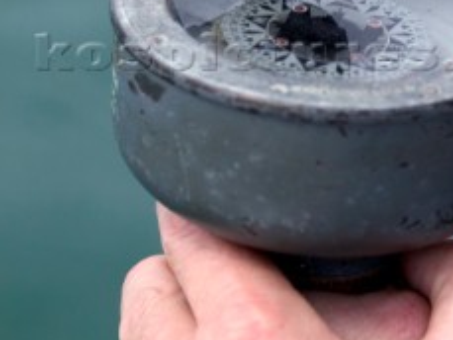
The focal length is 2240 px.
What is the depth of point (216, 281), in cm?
53.4
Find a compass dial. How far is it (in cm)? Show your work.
Position in the image: (327, 34)
Edges: (218, 24), (432, 44)
Apparent size = sqrt((432 - 218)^2 + (44 - 24)^2) = 215 px
True size: about 5.4 cm
Distance = focal length * true size / apparent size = 2240 * 5.4 / 215 = 56.3 cm
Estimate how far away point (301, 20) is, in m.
0.56
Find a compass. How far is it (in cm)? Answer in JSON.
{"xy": [323, 64], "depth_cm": 54.4}
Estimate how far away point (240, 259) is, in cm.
53.6
